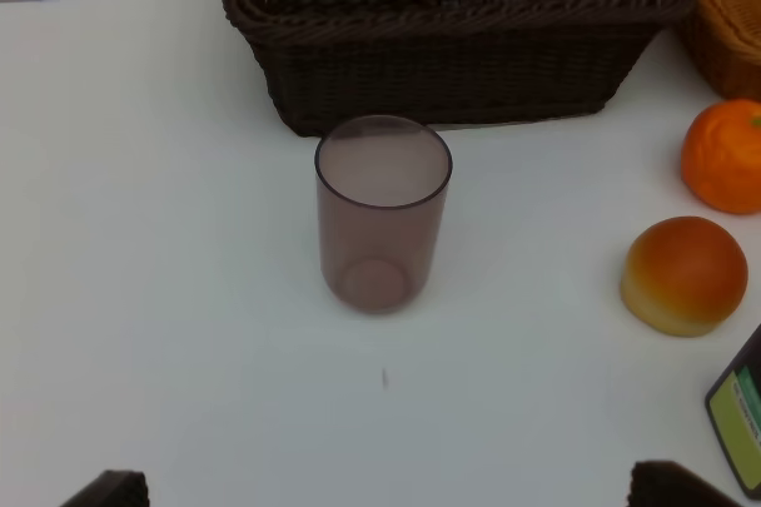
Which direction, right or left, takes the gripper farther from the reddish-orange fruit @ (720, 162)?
left
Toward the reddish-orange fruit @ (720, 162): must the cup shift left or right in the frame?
right
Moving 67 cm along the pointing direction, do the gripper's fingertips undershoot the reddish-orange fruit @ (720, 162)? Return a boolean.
false
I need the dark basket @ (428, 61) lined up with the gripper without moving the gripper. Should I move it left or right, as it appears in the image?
left
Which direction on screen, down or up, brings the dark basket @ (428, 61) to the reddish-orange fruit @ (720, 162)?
down
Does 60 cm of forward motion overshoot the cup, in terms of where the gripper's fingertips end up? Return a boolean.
true
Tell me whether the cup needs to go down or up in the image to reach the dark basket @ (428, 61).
up
